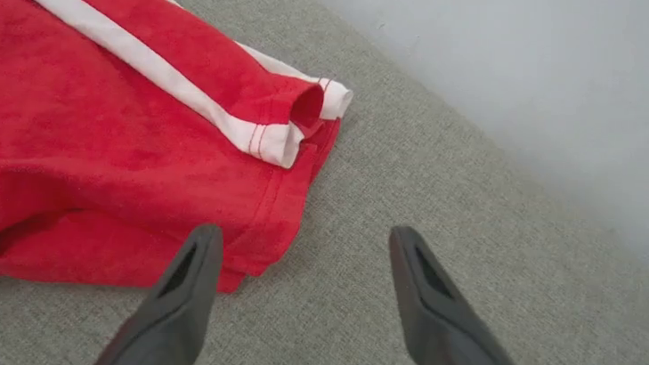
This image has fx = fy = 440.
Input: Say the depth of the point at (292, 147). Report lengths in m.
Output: 0.209
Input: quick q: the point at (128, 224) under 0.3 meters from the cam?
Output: yep
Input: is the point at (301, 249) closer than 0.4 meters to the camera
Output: yep
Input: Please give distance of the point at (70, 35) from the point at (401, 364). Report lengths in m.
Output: 0.215
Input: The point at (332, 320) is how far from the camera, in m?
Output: 0.199
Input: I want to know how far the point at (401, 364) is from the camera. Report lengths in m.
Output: 0.201
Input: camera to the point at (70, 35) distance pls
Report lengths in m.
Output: 0.199
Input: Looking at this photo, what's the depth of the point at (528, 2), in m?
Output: 0.318
